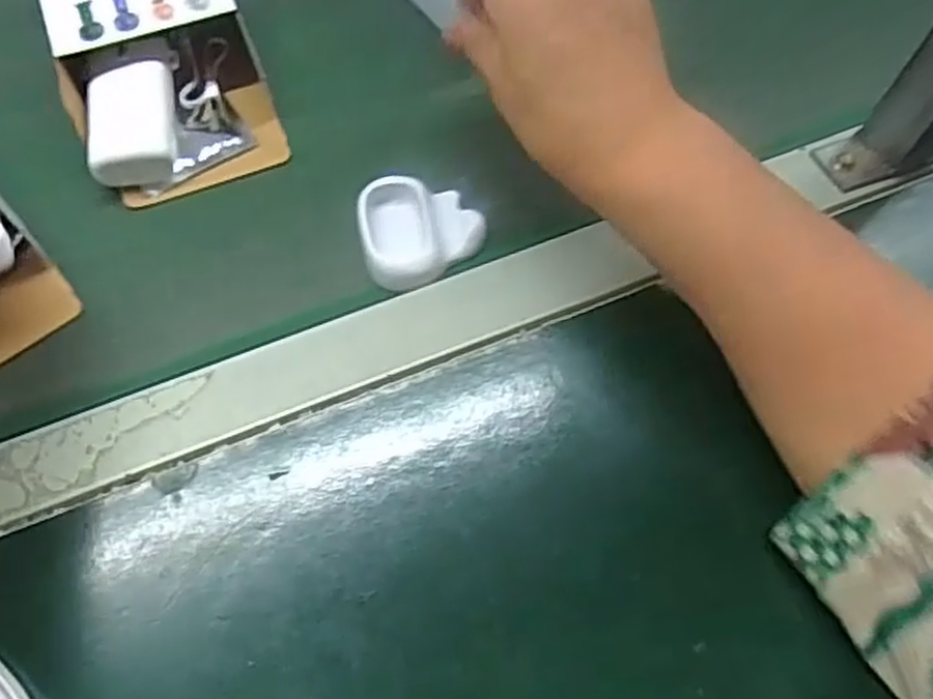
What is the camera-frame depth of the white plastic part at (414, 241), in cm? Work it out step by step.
Edge pixels: (358, 234), (486, 234)
Actual span across the view ≈ 6.4 cm
Span in pixels = 486 − 358 = 128 px
Focal length ≈ 810 px
Distance from the camera = focal length × actual span / span in pixels = 810 × 6.4 / 128 = 40.5 cm
